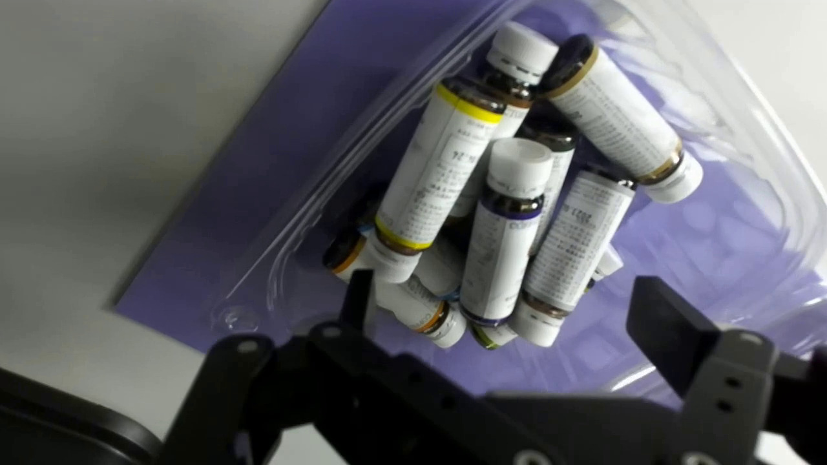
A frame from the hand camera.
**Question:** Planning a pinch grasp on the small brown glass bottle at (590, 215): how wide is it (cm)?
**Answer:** 2.4

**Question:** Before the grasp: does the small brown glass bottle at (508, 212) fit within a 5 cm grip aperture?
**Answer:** Yes

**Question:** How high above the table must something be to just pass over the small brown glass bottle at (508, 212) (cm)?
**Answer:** 4.5

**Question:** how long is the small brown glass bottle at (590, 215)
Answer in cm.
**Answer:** 7.9

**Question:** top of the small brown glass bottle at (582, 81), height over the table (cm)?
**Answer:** 2.7

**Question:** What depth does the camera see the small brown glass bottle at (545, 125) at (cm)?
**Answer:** 17.9

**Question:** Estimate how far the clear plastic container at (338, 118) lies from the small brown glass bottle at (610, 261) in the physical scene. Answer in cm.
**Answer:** 13.5

